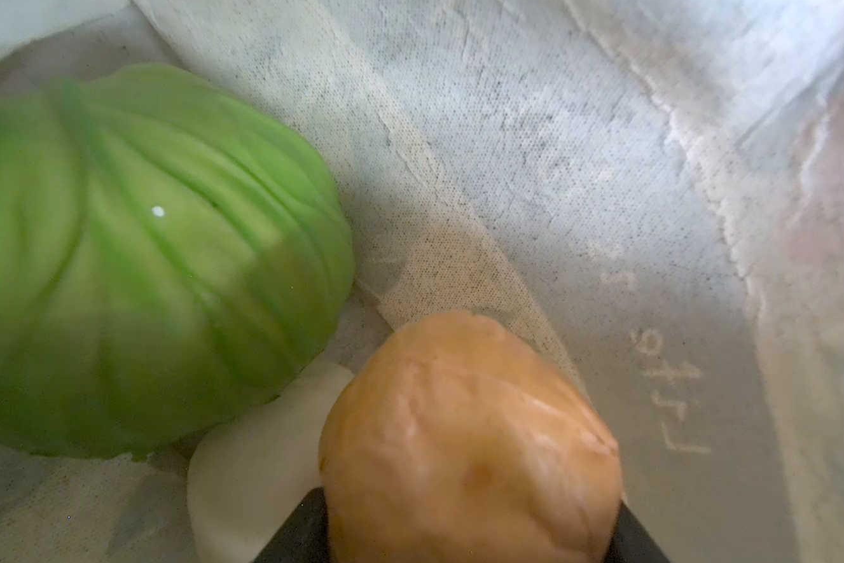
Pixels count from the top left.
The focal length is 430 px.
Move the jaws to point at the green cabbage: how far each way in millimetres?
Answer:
59 left, 54 up
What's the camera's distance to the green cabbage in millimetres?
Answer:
73
